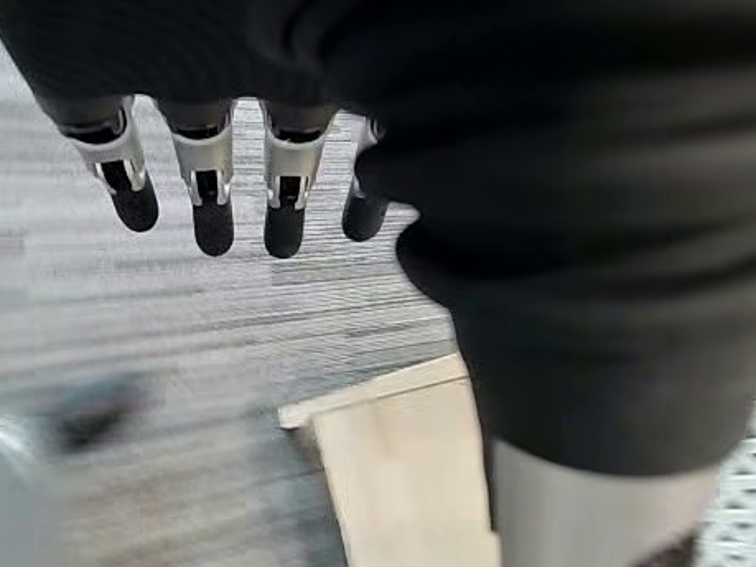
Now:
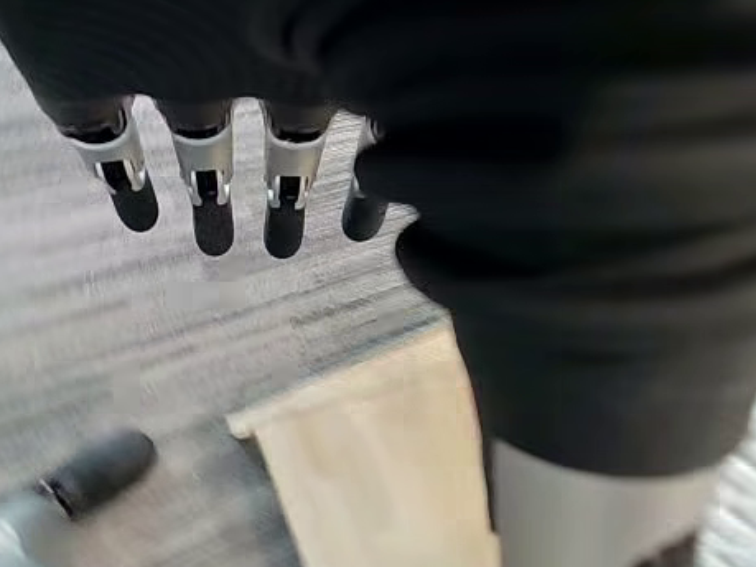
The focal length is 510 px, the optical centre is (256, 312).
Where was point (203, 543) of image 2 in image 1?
[243, 523]
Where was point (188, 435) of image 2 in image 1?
[240, 420]
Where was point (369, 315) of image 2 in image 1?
[422, 339]
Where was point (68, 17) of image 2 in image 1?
on the gripper
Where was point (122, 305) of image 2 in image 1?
[202, 289]
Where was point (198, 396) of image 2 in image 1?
[257, 385]
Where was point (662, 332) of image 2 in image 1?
on the gripper
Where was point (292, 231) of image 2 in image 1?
on the gripper
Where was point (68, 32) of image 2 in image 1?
on the gripper
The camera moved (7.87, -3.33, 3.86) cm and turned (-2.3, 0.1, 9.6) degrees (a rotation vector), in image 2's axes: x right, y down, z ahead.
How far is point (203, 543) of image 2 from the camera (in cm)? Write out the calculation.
In image 1: (243, 523)
Lens distortion: small
Without the rotation = (243, 523) rotated by (2.3, -0.1, -9.6) degrees = (275, 499)
Shift in x = 275 - 203 = 72 px
Pixels from centre = 275 - 256 = 19 px
Depth = (focal length · move right - pixels from centre · move ahead) / shift = (510 · 7.87 - 19 · 3.86) / 72 = (4013.7 - 73.34) / 72 = 3940.36 / 72 = 54.7 cm
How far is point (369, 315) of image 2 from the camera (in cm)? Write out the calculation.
In image 1: (422, 339)
Lens distortion: small
Without the rotation = (422, 339) rotated by (2.3, -0.1, -9.6) degrees = (421, 291)
Shift in x = 421 - 369 = 52 px
Pixels from centre = 421 - 256 = 165 px
Depth = (focal length · move right - pixels from centre · move ahead) / shift = (510 · 7.87 - 165 · 3.86) / 52 = (4013.7 - 636.9) / 52 = 3376.8 / 52 = 64.9 cm
